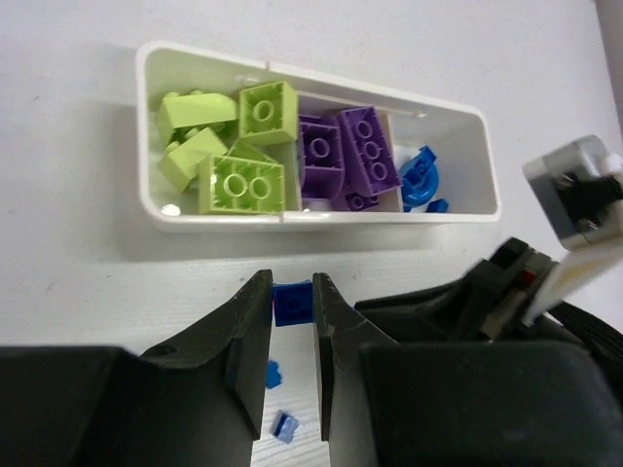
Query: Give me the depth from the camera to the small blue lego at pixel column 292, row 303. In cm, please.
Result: 14.7
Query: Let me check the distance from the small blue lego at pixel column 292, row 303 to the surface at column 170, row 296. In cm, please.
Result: 12.1
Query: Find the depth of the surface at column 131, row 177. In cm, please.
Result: 23.6
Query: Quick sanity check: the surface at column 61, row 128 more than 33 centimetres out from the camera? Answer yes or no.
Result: No
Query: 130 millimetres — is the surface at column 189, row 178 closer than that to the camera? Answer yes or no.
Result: No
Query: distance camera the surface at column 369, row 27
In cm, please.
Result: 36.1
